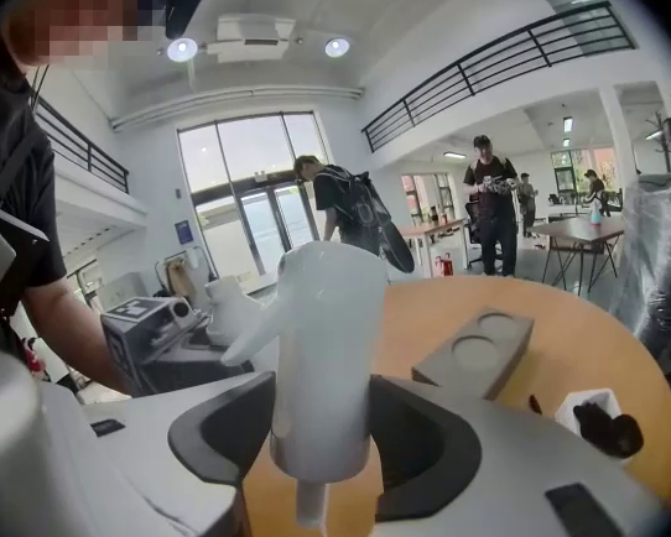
* **nearest to cam (the surface at 404,251|the surface at 219,272):** the surface at 404,251
* **nearest pick (the surface at 353,121, the surface at 156,214):** the surface at 156,214
* **depth of the surface at 271,171:** 5.50 m
* **the surface at 347,145 camera range:** 6.23 m
